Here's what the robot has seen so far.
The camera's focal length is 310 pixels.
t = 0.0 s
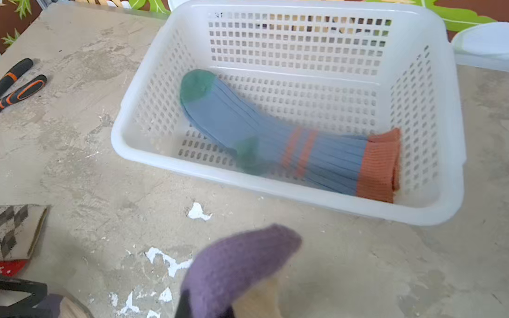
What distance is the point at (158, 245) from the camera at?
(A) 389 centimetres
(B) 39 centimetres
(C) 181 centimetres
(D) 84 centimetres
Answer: B
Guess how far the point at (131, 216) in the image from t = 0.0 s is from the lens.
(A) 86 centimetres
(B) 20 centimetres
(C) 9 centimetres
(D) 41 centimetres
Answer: D
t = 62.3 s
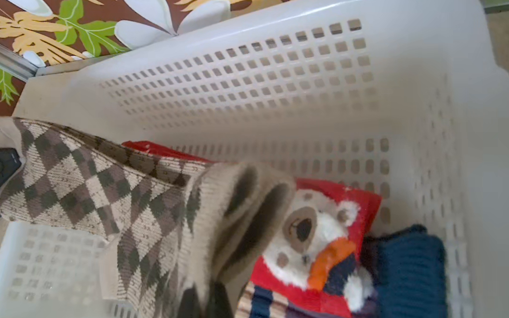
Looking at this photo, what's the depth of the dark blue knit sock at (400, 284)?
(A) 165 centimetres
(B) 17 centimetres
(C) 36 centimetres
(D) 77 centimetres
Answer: B
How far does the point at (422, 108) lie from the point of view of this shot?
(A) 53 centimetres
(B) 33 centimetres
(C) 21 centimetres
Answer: C
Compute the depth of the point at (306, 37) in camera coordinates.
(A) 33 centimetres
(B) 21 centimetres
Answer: B
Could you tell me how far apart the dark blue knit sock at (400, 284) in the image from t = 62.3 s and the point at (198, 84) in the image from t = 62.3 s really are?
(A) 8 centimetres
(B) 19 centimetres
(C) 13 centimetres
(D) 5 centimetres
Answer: B
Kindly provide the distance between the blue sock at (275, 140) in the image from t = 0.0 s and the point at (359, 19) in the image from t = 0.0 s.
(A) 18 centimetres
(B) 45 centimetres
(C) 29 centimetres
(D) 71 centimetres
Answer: A
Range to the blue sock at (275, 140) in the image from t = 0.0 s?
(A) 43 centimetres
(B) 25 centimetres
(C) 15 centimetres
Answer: A
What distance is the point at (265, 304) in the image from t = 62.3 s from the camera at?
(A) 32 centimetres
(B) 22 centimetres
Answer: B
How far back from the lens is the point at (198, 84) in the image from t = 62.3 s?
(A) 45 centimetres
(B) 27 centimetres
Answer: B
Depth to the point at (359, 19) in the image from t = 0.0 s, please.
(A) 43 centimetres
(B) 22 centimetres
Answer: A
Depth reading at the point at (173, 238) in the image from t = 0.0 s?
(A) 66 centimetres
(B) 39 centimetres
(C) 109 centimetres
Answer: B
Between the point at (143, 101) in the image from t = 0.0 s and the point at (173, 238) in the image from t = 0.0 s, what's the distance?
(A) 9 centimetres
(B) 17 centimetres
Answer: B
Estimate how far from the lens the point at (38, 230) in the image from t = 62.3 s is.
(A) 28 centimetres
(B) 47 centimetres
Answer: A
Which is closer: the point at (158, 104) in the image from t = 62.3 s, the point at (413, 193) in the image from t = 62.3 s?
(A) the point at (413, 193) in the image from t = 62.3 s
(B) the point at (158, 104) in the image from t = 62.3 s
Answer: A
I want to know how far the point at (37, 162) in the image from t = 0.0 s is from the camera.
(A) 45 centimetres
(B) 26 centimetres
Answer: A
